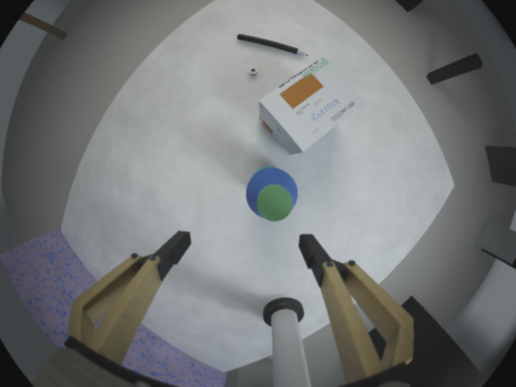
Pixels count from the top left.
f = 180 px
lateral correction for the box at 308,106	Right
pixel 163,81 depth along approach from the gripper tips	7 in
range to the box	7 in
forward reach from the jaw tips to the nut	7 in
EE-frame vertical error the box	Up by 5 in
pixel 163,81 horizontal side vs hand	Left
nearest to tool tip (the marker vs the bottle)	The bottle
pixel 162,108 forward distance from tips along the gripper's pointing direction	7 in
